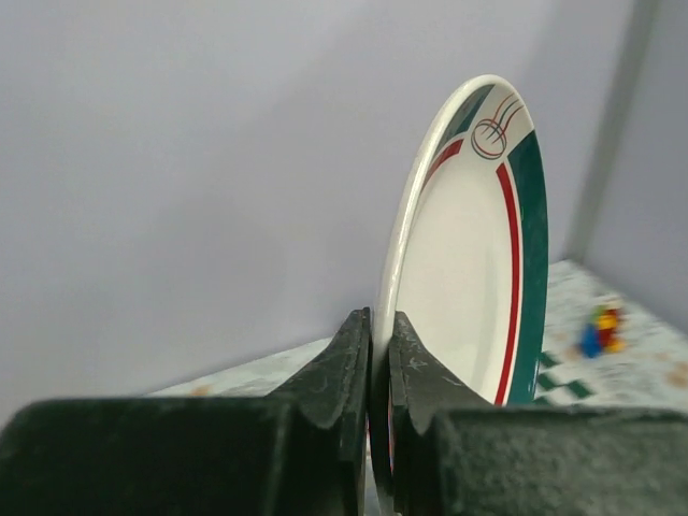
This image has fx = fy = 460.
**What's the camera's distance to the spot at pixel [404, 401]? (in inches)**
3.0 inches

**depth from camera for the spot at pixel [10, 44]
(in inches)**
18.6 inches

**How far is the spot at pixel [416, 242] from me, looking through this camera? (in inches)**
7.0 inches

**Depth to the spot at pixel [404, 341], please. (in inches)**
4.3 inches

